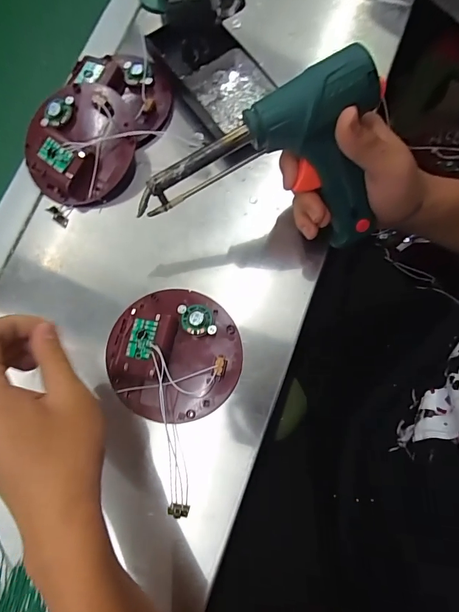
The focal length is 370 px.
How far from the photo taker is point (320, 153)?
29.9cm

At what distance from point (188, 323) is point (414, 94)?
98.1 centimetres

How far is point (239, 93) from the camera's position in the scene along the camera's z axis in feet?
1.366

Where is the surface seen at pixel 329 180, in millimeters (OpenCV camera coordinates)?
(79, -98, 318)

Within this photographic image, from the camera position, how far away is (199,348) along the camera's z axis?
33.0cm

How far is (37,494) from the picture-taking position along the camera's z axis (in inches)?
7.21

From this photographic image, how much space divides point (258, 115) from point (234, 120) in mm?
144

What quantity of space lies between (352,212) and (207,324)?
0.520ft

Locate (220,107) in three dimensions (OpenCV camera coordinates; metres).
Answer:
(-0.013, -0.202, 0.410)

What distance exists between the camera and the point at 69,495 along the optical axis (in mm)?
190

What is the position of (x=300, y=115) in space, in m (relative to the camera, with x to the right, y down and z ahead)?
(0.047, -0.128, 0.275)

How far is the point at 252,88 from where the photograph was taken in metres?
0.414

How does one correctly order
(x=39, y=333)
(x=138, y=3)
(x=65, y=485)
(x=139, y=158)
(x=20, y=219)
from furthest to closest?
1. (x=138, y=3)
2. (x=139, y=158)
3. (x=20, y=219)
4. (x=39, y=333)
5. (x=65, y=485)

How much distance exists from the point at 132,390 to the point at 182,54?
0.360 metres

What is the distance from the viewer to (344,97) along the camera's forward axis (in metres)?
0.272

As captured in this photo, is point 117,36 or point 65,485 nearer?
point 65,485

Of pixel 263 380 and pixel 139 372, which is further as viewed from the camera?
pixel 263 380

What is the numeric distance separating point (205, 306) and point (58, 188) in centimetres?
19.6

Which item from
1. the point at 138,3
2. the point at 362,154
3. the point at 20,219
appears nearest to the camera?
the point at 362,154

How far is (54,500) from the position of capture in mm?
185

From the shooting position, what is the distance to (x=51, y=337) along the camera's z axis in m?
0.245

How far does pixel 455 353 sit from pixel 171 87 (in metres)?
0.381

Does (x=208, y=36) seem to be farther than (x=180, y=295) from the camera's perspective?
Yes
